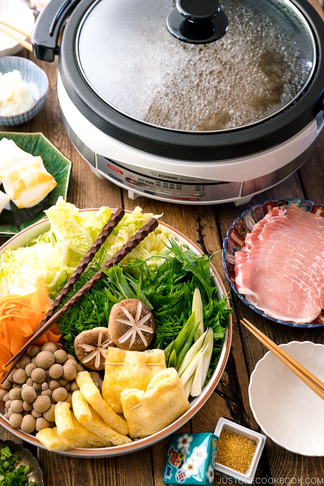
**Question:** Checking: how far is the carved shiitake cap at [131, 325] from my camera right now? Measure in m.
**Answer:** The camera sees the carved shiitake cap at [131, 325] at a depth of 0.830 metres.

**Question:** Report the depth value at the sesame seasoning. Measure in m.
**Answer:** Seen from the camera, the sesame seasoning lies at a depth of 0.828 metres.

**Question:** In this picture, how far from the camera is the wooden chopsticks at [77, 271]? Measure in m.
**Answer:** The camera is separated from the wooden chopsticks at [77, 271] by 0.887 metres.

**Question:** What depth would a depth sensor at the camera report for the mizuna greens? Measure in m.
**Answer:** From where the picture was taken, the mizuna greens is about 0.886 metres away.

